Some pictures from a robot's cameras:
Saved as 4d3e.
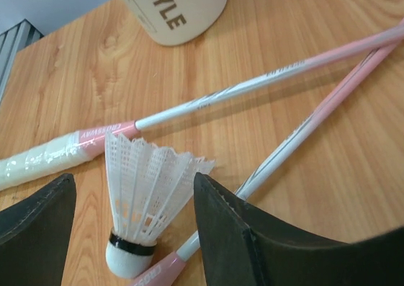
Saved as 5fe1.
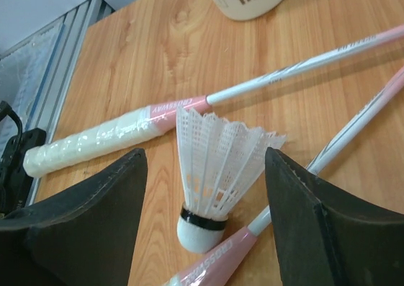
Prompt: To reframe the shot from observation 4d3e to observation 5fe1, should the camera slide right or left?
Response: Left

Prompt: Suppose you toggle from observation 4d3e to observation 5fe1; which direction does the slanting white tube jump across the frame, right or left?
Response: Right

